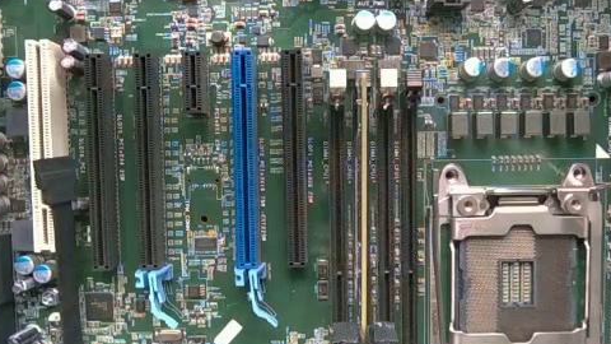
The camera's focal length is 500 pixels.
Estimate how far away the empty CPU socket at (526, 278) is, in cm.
22.3
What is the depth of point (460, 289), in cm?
21.7
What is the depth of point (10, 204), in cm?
21.5
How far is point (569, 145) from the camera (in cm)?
21.7
